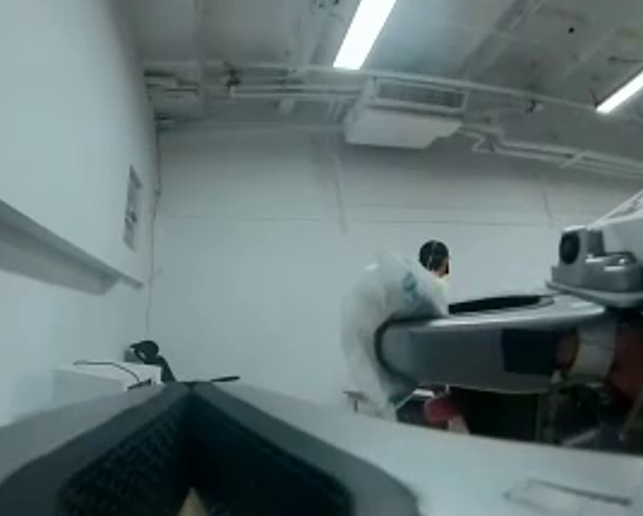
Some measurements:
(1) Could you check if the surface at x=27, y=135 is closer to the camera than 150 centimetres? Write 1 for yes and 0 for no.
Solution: 1
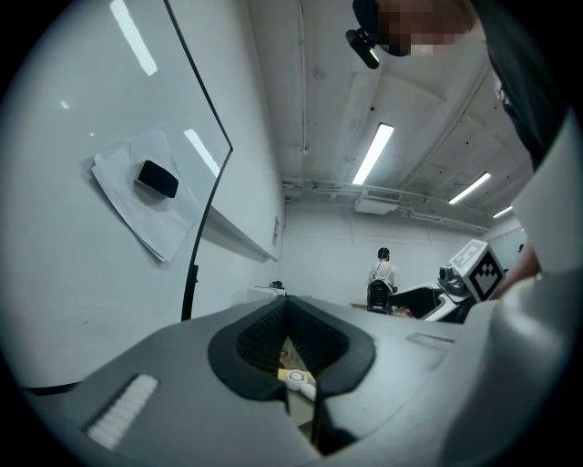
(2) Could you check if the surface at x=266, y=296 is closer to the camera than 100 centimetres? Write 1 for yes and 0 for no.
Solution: 0
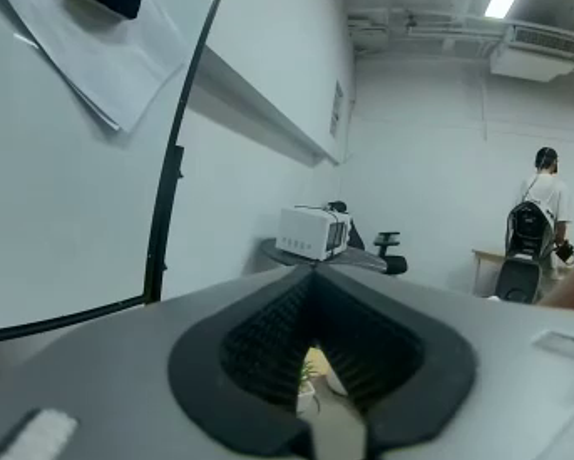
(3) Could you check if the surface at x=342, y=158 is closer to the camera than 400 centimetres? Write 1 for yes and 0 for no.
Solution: 1
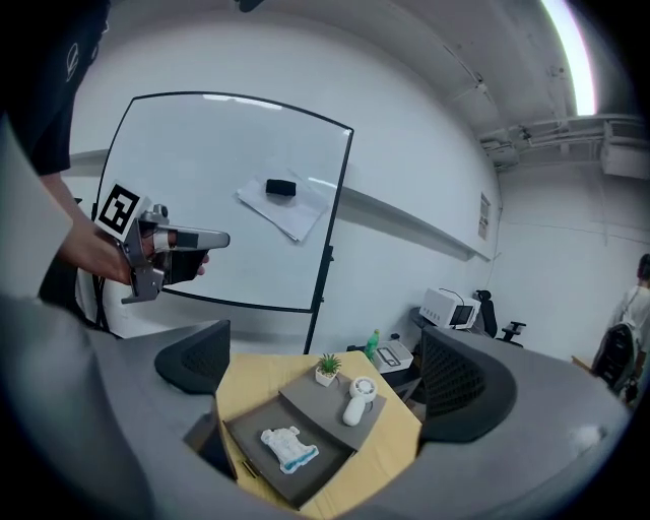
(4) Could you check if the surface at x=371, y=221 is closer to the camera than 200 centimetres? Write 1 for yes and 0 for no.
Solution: 1
